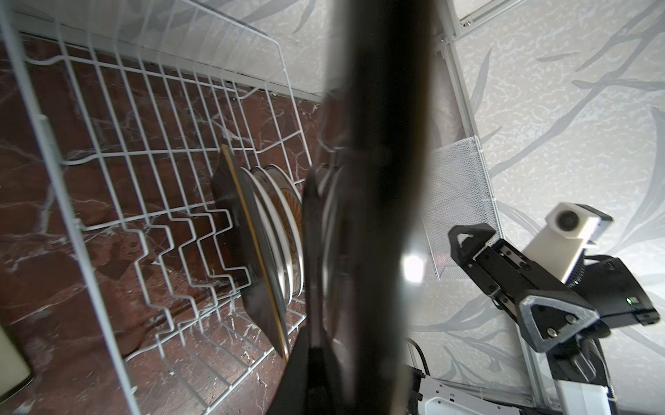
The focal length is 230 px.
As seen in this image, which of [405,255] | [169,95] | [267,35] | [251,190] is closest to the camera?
[405,255]

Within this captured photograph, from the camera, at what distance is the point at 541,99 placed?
57.7 centimetres

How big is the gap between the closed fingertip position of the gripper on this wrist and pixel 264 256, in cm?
12.8

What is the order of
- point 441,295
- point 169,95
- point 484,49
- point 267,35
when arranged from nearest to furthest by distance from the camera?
point 169,95, point 267,35, point 484,49, point 441,295

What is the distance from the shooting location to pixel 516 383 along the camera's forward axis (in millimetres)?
729

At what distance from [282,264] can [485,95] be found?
2.274 feet

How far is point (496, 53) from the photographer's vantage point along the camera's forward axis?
60.5cm

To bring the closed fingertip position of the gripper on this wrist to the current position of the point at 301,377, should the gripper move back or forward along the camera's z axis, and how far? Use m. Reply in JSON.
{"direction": "back", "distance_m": 0.030}

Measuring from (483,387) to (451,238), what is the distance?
0.79m

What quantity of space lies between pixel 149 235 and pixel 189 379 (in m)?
0.20

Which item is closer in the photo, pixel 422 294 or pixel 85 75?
pixel 85 75

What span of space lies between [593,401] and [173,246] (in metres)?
0.62

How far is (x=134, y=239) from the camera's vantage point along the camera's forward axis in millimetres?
307

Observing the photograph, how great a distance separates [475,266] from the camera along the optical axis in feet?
1.06

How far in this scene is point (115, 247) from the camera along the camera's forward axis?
291 millimetres

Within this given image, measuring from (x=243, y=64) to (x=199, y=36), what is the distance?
0.354 feet

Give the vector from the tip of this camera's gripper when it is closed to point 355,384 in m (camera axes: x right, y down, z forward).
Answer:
(0.007, -0.005, -0.030)

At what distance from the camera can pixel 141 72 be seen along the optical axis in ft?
1.15

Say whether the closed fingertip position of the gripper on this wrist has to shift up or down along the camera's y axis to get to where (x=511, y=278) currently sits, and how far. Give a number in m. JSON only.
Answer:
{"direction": "down", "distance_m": 0.034}

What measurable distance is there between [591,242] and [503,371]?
711mm

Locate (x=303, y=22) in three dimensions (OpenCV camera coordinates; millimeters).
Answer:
(-54, -335, 454)

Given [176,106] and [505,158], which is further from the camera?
[505,158]

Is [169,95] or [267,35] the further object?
[267,35]

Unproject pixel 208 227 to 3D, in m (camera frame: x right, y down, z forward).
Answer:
(-0.203, 0.032, 0.386)

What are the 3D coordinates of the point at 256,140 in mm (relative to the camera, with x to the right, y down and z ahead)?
(-163, -133, 504)

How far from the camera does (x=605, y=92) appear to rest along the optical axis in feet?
1.71

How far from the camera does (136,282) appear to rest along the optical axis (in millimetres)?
301
